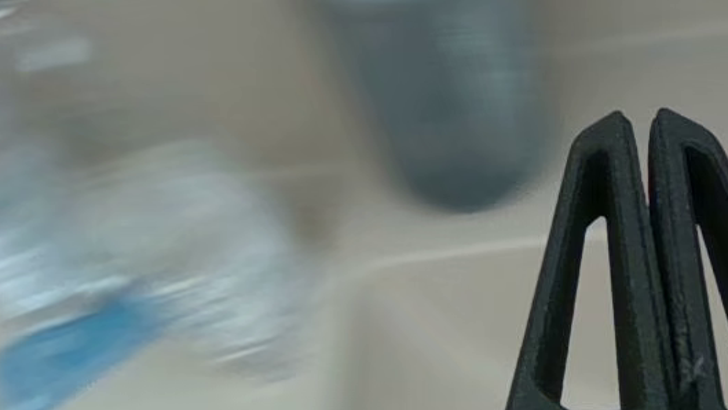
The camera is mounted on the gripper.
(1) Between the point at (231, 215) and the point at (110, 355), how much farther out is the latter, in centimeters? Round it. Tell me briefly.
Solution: Around 11 centimeters, I think.
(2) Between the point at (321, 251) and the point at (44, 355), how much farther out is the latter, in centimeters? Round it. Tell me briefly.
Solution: Around 7 centimeters, I think.
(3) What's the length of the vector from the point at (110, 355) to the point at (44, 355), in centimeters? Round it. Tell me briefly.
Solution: Roughly 4 centimeters.
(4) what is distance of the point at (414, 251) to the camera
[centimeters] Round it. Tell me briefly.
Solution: Depth: 39 centimeters.
